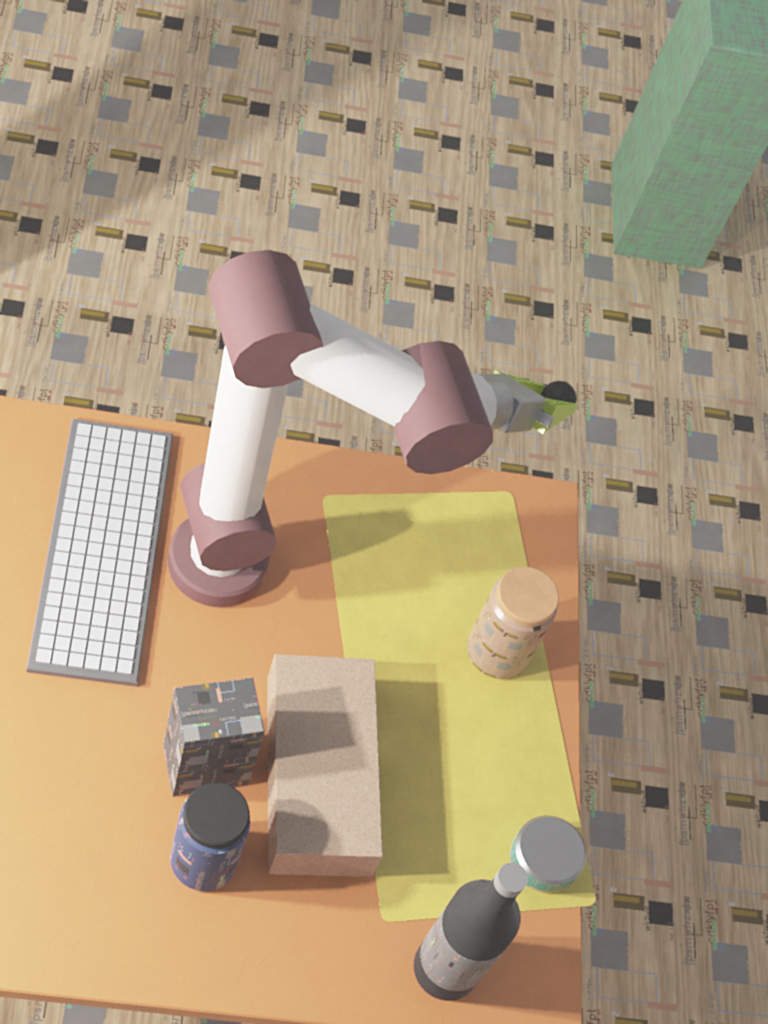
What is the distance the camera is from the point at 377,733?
6.792ft

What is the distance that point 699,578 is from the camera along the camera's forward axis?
3104 millimetres

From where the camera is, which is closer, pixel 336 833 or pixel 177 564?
pixel 336 833

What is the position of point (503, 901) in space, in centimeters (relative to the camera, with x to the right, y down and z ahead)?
(11.8, 38.4, 170.4)

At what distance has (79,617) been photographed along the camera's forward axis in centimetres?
205.9

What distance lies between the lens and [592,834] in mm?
2805

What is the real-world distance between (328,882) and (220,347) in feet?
4.68

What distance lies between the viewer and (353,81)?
3.58 metres

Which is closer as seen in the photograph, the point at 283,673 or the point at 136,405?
the point at 283,673

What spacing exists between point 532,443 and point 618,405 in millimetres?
204

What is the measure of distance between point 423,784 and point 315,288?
1455 millimetres

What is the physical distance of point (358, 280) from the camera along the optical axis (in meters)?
3.31

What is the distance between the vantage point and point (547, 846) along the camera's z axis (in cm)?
199.8

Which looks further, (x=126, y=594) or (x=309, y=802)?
(x=126, y=594)

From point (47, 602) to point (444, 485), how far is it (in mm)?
546

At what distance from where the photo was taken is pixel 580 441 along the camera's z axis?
3.21 m

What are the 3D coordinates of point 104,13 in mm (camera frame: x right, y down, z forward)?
(-575, -1025, 3552)
